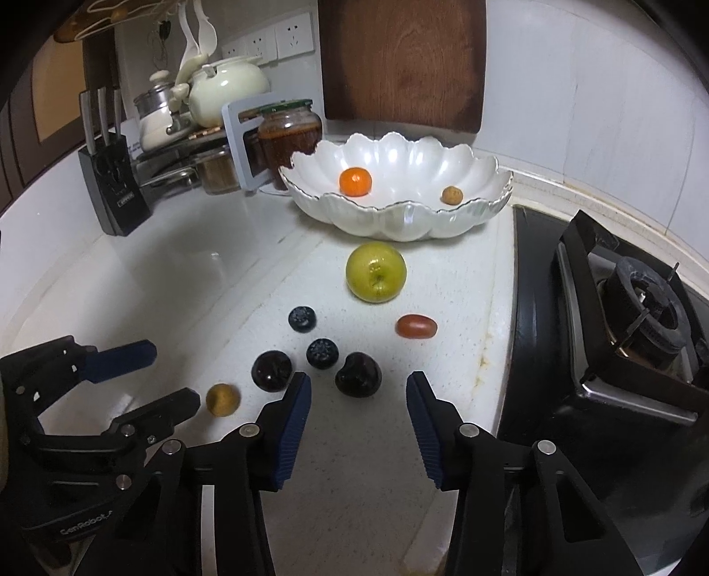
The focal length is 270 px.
| estimated width of the dark cherry at (358, 375) | 2.6 cm |
| measured depth of the dark cherry at (358, 375) | 16.0 cm |
